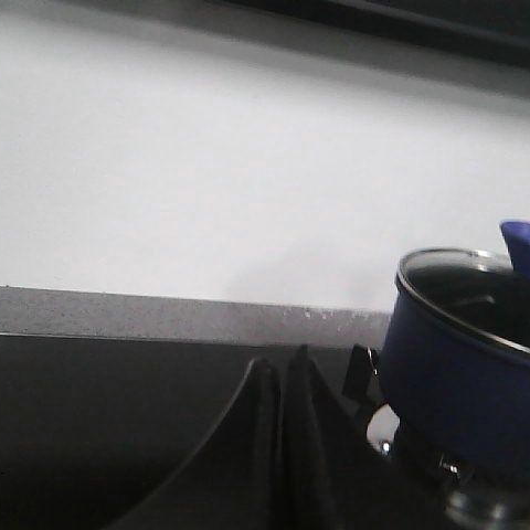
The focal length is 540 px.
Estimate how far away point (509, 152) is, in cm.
60.5
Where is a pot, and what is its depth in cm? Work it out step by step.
Position in the image: (508, 361)
Endpoints: (507, 222), (507, 477)
Size in pixels = 477 - 222 = 255 px
True size ≈ 14.7 cm
Depth = focal length × true size / size in pixels = 540 × 14.7 / 255 = 31.1 cm
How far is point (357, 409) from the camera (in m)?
0.454
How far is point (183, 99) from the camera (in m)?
0.512
